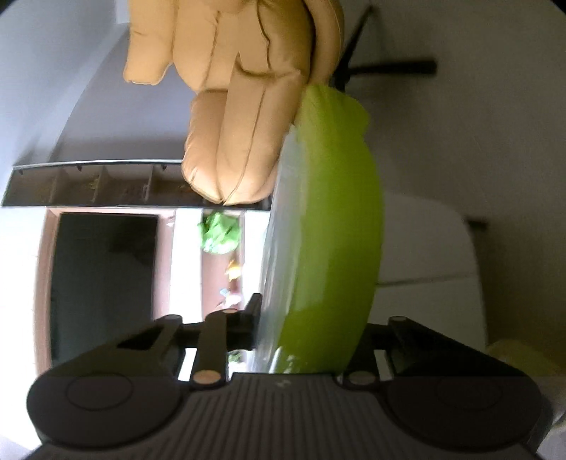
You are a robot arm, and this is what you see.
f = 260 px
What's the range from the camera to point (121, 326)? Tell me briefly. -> The picture puts point (121, 326) at a depth of 1.62 m.
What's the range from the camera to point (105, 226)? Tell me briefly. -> The picture puts point (105, 226) at a depth of 1.78 m.
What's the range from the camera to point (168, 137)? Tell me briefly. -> The picture puts point (168, 137) at a depth of 2.22 m.
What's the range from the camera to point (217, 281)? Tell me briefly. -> The picture puts point (217, 281) at a depth of 2.04 m.
